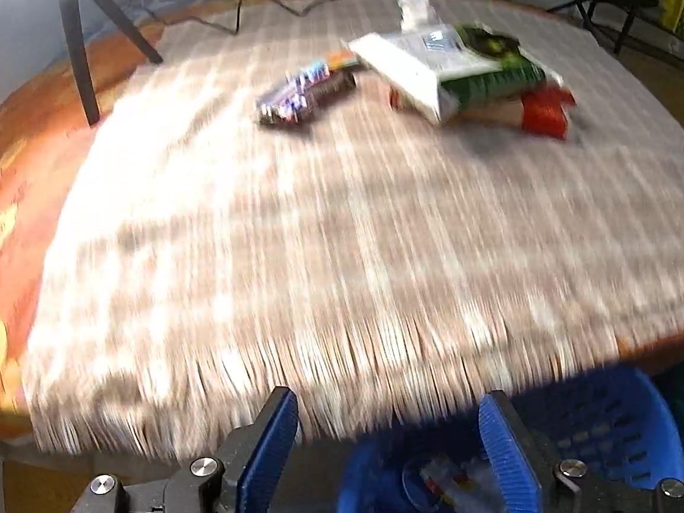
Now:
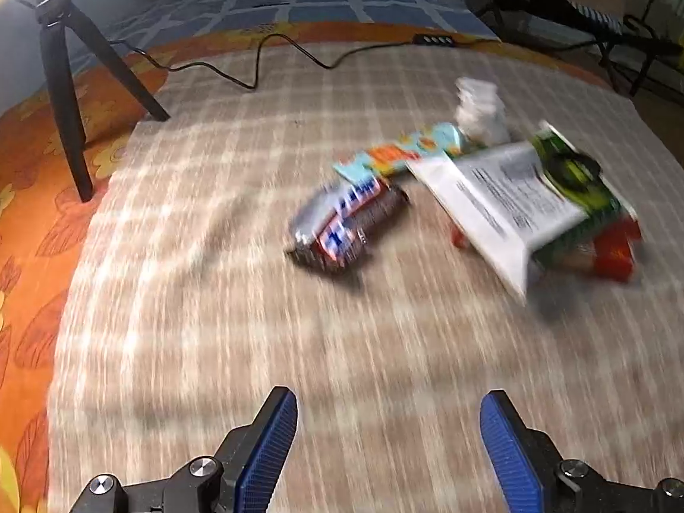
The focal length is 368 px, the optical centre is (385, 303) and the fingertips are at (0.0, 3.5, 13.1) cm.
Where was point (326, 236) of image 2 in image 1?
[283, 102]
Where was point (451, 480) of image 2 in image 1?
[384, 267]
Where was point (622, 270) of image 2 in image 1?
[556, 127]
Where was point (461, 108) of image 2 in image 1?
[403, 21]
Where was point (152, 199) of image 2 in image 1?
[149, 109]
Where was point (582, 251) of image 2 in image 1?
[509, 106]
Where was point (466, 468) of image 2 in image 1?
[399, 258]
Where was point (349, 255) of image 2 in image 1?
[302, 113]
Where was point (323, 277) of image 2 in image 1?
[280, 131]
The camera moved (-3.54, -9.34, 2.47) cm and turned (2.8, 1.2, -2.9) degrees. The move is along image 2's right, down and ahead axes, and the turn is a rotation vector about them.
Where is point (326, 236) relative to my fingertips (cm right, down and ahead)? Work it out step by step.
In image 1: (283, 102)
Lens distortion: too large to triangulate
Depth by eye ≈ 20.3 cm
Right of the camera = (x - centre x) × depth / focal length = (326 - 385) × 20.3 / 368 = -3.3 cm
Down from the camera = (y - centre y) × depth / focal length = (236 - 303) × 20.3 / 368 = -3.7 cm
From the fingertips = (right, down, depth) - fingertips = (-3.3, -3.7, 20.3) - (0.0, 3.5, 13.1) = (-3.3, -7.2, 7.2) cm
Would the fingertips close on that exact spot? no
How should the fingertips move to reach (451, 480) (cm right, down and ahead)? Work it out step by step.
In image 1: (384, 267)
Lens distortion: too large to triangulate
Depth by eye ≈ 15.7 cm
Right of the camera ≈ 3.1 cm
Down from the camera ≈ 8.4 cm
From the fingertips = (right, down, depth) - fingertips = (3.1, 8.4, 15.7) - (0.0, 3.5, 13.1) = (3.1, 4.9, 2.6) cm
Would the fingertips close on that exact spot? no
